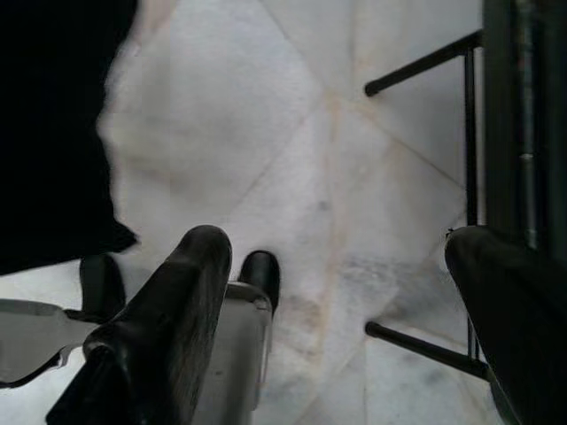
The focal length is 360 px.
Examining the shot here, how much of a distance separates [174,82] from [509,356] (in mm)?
653

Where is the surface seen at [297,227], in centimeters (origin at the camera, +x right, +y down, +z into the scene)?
(2.2, 3.4, 62.5)

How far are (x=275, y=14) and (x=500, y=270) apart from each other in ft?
2.107

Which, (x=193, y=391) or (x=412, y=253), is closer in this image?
(x=193, y=391)

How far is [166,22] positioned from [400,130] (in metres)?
0.450

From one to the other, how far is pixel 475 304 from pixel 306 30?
619 millimetres

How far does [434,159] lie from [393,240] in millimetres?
153

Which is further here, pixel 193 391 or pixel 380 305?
pixel 380 305

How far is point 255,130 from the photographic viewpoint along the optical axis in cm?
62.5

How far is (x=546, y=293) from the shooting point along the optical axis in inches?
2.57

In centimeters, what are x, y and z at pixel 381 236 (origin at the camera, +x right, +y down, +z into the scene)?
(16.6, 4.8, 61.5)

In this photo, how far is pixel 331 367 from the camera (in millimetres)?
624

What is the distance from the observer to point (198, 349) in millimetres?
72

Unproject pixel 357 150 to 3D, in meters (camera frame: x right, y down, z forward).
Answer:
(0.125, -0.100, 0.615)

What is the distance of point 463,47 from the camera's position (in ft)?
1.396

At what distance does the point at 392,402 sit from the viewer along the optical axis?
0.617m

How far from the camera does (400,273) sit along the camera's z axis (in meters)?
0.614

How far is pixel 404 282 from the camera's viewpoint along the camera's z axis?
0.614 meters

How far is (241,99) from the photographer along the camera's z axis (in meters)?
0.624

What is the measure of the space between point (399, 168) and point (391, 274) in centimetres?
18.1
